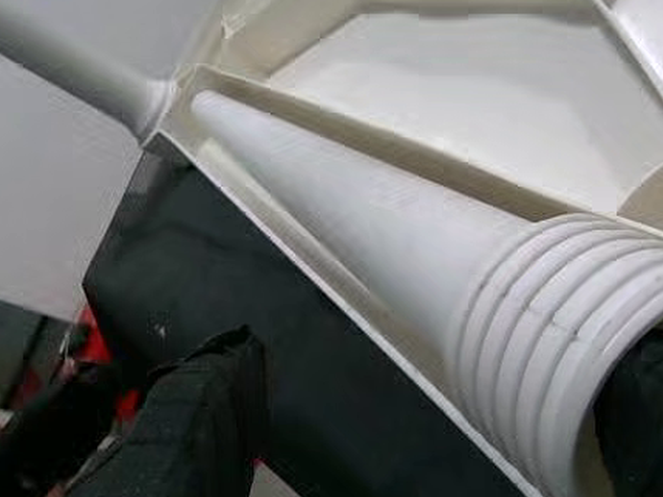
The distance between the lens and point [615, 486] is 78 millimeters.
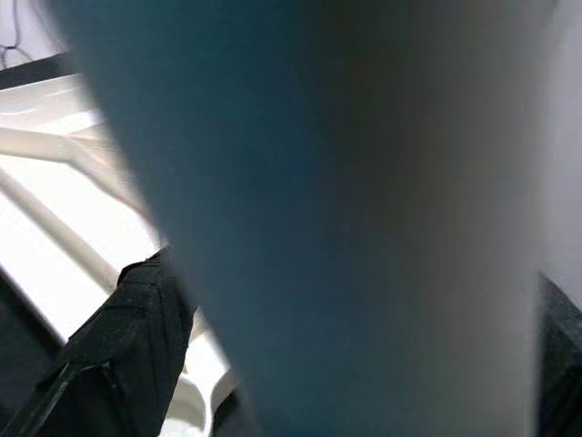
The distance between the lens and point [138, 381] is 66 millimeters.
